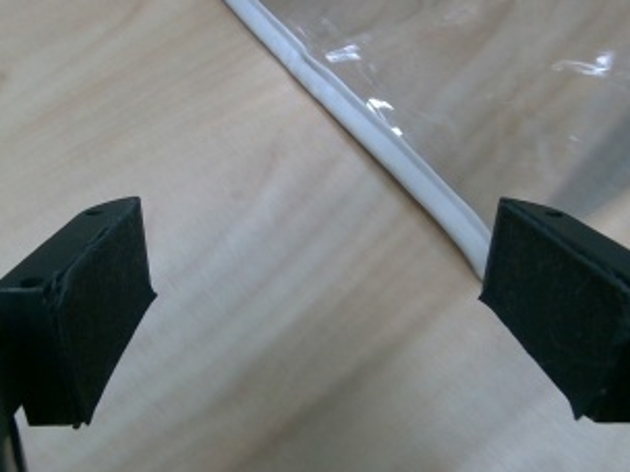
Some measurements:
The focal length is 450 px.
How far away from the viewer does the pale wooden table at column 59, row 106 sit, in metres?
0.179 metres.
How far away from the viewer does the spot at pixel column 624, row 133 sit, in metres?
0.179 metres.
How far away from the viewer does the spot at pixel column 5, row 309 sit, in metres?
0.063 metres.
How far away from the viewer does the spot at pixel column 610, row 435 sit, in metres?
0.133 metres.
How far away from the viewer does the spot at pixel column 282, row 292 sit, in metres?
0.147 metres.
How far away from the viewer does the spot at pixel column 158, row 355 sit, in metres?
0.137 metres.
